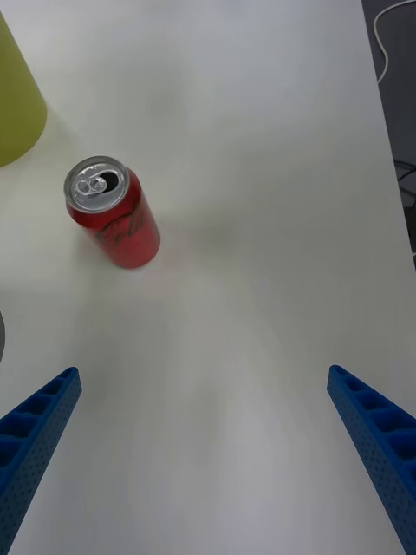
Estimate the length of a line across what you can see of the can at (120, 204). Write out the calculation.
Actual size ≈ 6.1 cm
Opposite edges: (89, 234), (141, 186)
Size in pixels = √((141 − 89)² + (234 − 186)²) = 71 px
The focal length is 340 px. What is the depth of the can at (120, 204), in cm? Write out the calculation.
Depth = focal length × actual size / size in pixels = 340 × 6.1 / 71 = 29.2 cm
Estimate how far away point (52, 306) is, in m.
0.369
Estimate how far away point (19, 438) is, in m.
0.115
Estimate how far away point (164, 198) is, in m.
0.399
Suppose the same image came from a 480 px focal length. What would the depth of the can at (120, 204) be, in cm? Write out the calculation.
Depth = focal length × actual size / size in pixels = 480 × 6.1 / 71 = 41.2 cm
